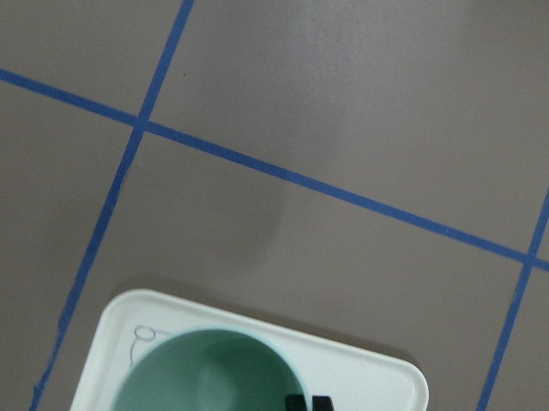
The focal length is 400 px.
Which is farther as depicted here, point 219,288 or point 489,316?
point 489,316

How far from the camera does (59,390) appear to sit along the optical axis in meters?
0.354

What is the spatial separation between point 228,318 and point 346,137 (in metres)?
0.205

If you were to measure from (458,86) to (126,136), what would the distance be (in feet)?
1.069

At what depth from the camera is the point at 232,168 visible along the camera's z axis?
0.372 m

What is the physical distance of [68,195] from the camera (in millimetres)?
357

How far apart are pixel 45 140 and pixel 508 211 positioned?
1.473ft

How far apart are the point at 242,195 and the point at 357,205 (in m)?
0.111

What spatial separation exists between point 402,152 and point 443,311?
6.37 inches

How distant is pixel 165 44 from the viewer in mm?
368

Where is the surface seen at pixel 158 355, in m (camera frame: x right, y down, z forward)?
(-0.056, 0.074, 0.192)

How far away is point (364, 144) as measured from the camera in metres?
0.384

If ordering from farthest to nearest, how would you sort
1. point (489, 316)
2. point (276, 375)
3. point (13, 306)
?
point (489, 316)
point (13, 306)
point (276, 375)

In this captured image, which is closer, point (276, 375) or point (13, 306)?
point (276, 375)

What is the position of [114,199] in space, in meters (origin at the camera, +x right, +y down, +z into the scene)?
(-0.146, -0.005, 0.361)

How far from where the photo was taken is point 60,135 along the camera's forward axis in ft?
1.171

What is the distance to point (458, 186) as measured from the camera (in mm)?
393

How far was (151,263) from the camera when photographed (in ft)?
1.192

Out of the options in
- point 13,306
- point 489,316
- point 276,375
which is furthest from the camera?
point 489,316

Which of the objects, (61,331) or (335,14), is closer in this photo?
(61,331)

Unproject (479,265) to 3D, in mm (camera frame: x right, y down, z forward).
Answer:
(205, 61, 394)

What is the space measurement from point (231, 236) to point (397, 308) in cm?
17.6

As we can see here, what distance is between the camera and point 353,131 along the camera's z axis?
0.384m
